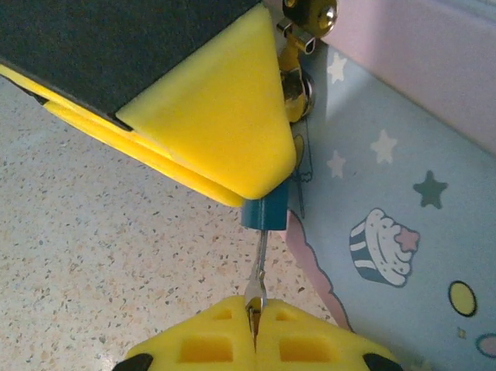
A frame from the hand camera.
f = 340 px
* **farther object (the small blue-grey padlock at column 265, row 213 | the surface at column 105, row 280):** The surface at column 105, row 280.
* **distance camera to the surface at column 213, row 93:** 0.063 m.
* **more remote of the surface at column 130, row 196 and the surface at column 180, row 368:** The surface at column 130, row 196.
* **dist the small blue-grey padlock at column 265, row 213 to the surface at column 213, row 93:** 0.034 m.
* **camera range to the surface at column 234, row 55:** 0.062 m.
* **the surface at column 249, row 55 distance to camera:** 0.064 m.
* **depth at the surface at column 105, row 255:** 0.206 m.
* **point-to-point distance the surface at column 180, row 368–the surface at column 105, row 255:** 0.164 m.
